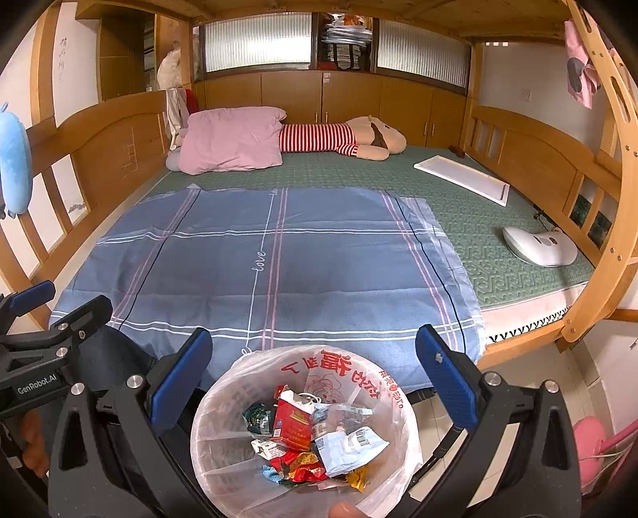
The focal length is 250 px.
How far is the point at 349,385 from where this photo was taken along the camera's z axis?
12.72 inches

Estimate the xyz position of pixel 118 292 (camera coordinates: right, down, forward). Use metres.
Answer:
(-0.467, 0.081, 0.437)

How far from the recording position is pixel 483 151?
50.26 inches

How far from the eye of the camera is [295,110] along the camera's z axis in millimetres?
1375

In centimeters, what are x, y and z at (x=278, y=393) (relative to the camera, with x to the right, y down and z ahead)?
(-5.8, 21.1, 33.8)

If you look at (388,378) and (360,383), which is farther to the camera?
(360,383)

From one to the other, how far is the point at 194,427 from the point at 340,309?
0.321 meters

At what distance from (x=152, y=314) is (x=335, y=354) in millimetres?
370

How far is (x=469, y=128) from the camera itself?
135.5 centimetres

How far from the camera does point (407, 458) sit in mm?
195

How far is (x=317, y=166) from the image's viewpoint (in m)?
1.043

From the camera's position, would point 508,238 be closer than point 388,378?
No

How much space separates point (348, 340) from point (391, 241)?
1.020 feet

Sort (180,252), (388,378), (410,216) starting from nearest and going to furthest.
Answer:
(388,378)
(180,252)
(410,216)

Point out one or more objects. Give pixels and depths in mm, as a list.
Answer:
- bed (488,265): 545 mm
- bin (303,434): 287 mm

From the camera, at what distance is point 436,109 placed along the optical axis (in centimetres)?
134.9

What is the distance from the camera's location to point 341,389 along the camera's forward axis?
33.2 cm

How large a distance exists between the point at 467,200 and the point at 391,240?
1.716 feet
